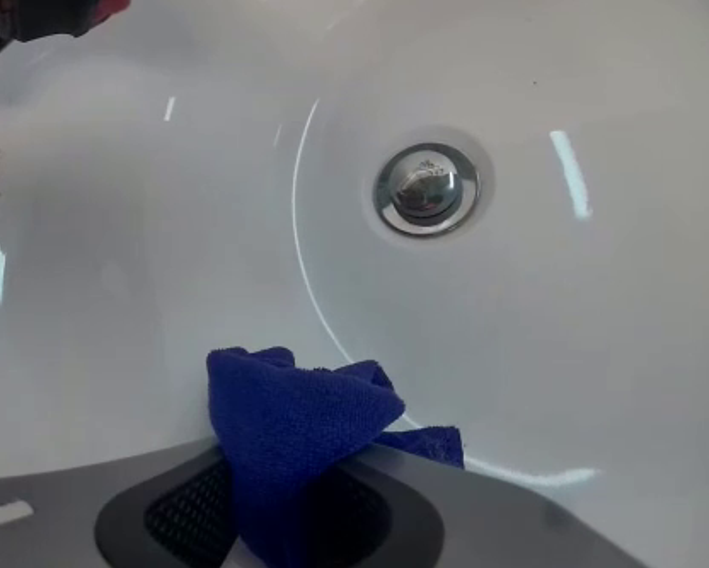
1. Tell me the distance from the camera to the spot at pixel x=290, y=382. A rough figure will do.
about 7 cm
2. Which has the larger distance to the camera, the spot at pixel x=155, y=510 or the spot at pixel x=50, y=193?
the spot at pixel x=50, y=193
3. I'm checking: the spot at pixel x=244, y=408 further than 5 cm from the camera?
yep
4. Where along the depth axis is the spot at pixel x=370, y=495, counting from the camera? A rough figure will do.
about 6 cm
